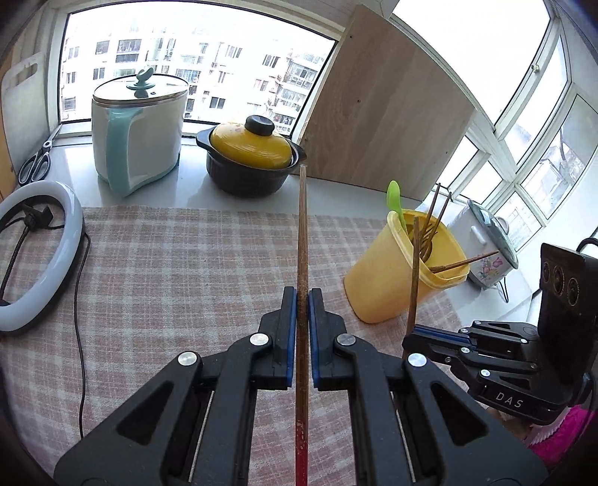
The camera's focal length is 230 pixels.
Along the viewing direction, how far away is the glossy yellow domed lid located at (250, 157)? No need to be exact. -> The camera is 325 mm from the glossy yellow domed lid located at (250, 157).
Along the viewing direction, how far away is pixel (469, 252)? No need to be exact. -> The camera is 517 mm from pixel (469, 252).
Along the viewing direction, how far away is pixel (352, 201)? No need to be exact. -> The camera is 529 mm from pixel (352, 201).
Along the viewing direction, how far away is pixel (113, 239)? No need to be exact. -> The camera is 231 mm from pixel (113, 239).
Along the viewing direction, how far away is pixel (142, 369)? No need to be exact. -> The camera is 162 mm from pixel (142, 369).
